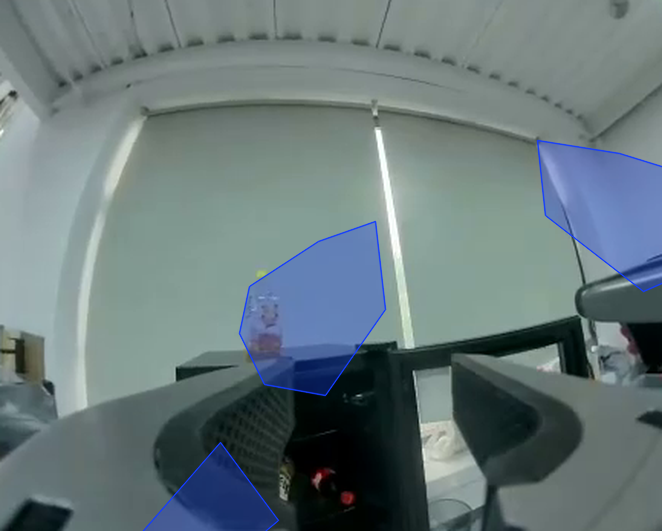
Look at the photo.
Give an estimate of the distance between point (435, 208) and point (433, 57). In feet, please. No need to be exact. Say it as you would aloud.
Four feet.
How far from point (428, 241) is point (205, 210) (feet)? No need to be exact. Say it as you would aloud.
Four feet.
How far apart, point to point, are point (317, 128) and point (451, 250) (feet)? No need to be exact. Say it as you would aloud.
Four feet.
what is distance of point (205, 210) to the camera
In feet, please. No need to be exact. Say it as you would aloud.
Four feet.
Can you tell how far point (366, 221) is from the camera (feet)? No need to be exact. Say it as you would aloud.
Four feet.
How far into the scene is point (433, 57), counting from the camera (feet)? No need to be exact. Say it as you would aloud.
Four feet.
